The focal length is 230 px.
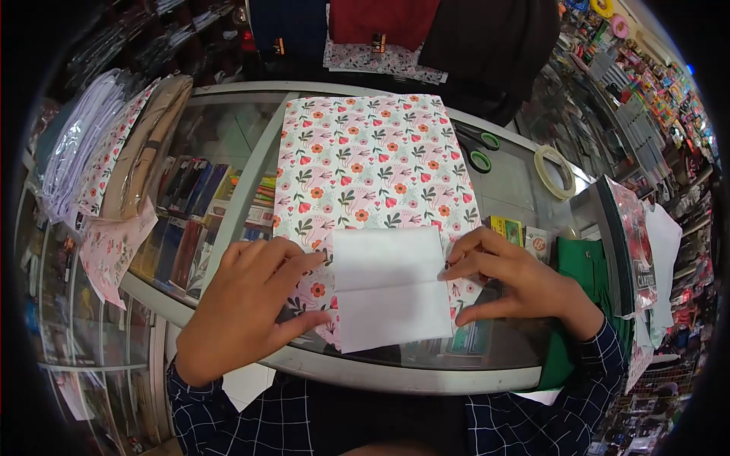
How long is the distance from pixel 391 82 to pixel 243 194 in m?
1.652

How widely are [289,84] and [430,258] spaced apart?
0.331 meters

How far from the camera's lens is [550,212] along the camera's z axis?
138.2 centimetres

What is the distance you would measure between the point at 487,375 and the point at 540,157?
0.325 m

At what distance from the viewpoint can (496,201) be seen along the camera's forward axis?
5.198 feet

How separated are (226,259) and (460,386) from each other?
9.84 inches

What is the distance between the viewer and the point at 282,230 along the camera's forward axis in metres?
0.224

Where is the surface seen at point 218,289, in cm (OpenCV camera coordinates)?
(-11.6, 4.1, 14.7)

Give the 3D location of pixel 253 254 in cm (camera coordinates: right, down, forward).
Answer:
(-9.1, 1.4, 16.6)

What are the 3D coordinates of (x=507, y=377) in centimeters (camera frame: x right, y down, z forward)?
(15.3, 15.8, 19.1)

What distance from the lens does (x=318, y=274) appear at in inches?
8.36

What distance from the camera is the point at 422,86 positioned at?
1.570 m

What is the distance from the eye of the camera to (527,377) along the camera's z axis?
0.190 meters

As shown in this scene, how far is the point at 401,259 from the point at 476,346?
0.314 metres

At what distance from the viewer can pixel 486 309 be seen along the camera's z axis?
0.637 feet

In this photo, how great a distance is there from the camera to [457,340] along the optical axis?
393mm

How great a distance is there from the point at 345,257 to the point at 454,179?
0.154m

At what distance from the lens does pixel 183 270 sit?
1.264 ft
